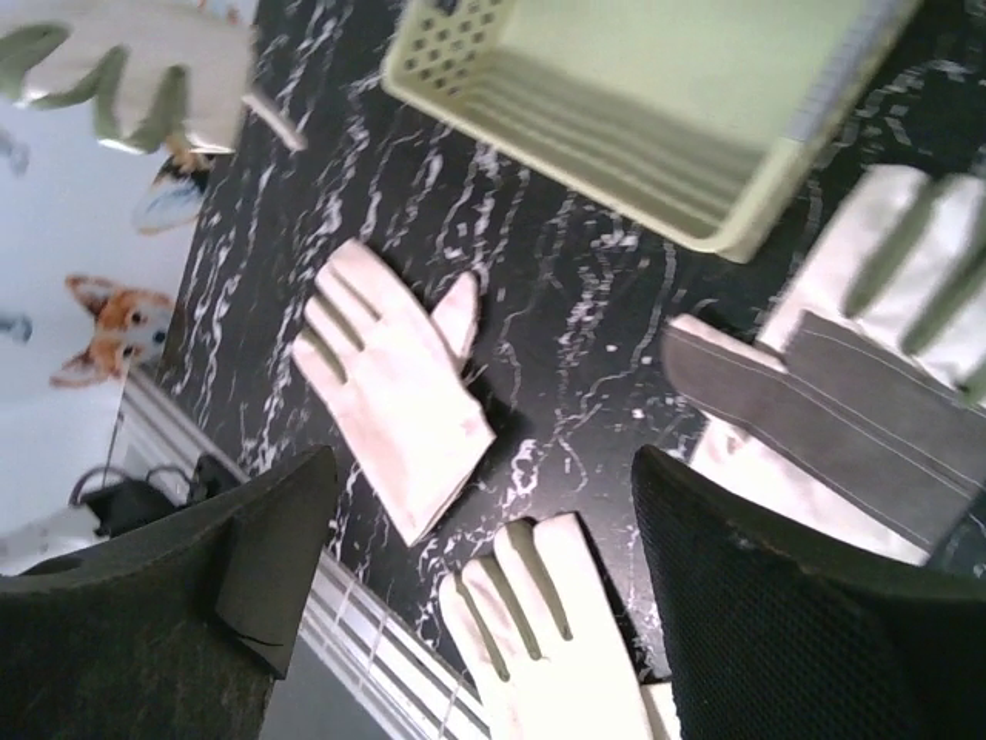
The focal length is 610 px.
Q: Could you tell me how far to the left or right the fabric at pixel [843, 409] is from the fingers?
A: Right: 19.3 cm
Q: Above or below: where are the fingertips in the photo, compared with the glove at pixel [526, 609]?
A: Above
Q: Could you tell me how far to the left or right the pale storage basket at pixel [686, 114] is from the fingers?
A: Right: 12.7 cm
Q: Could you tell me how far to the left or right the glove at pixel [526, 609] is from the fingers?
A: Right: 2.5 cm
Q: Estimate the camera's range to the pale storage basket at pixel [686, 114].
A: 39.1 cm
